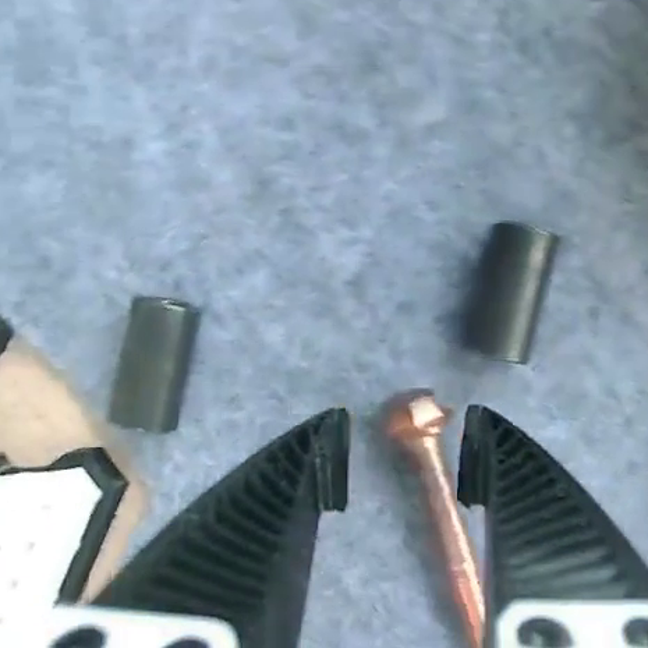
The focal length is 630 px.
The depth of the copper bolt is 0.172 metres.
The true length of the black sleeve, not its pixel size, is 0.036 metres.
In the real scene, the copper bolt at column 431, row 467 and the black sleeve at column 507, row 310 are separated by 0.048 metres, point to point.
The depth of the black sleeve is 0.166 metres.
